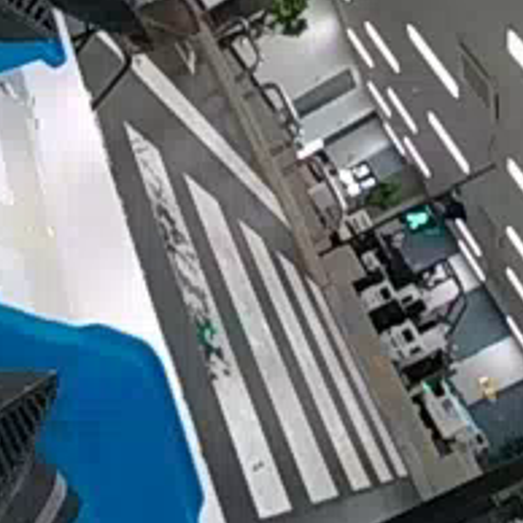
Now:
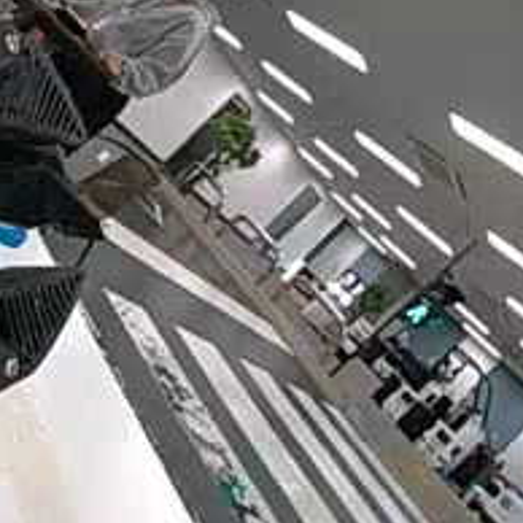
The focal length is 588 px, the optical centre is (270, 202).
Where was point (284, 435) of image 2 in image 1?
[262, 296]
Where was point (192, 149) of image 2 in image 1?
[239, 3]
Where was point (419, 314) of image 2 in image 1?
[418, 220]
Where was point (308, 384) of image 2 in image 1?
[297, 258]
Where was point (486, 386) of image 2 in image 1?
[462, 302]
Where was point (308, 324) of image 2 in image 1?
[311, 204]
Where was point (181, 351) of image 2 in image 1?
[185, 199]
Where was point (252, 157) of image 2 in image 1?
[298, 26]
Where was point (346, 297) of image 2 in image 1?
[354, 187]
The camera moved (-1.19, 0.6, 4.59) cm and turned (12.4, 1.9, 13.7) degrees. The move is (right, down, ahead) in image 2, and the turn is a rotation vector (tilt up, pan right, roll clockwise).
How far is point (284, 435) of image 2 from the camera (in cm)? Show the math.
In image 1: (262, 296)
Lens distortion: small
Without the rotation = (262, 296) rotated by (-12.4, -1.9, -13.7) degrees = (281, 434)
Parallax in x = 281 - 284 = -3 px, too small to triangulate
Depth by eye ~ 398.6 cm
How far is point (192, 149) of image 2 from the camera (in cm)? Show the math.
In image 1: (239, 3)
Lens distortion: small
Without the rotation = (239, 3) rotated by (-12.4, -1.9, -13.7) degrees = (192, 150)
Parallax in y = 150 - 149 = 1 px, too small to triangulate
Depth by eye ~ 702.9 cm
